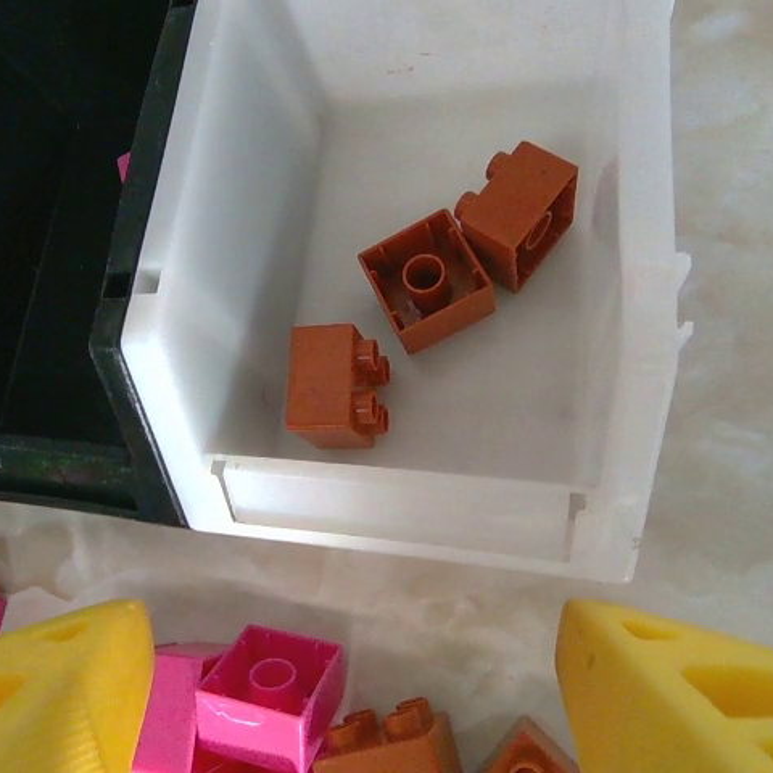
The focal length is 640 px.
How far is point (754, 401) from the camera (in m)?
0.182
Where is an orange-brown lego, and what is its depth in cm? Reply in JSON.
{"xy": [517, 218], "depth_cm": 18.1}
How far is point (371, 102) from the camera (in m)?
0.241
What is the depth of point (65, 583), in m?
0.228
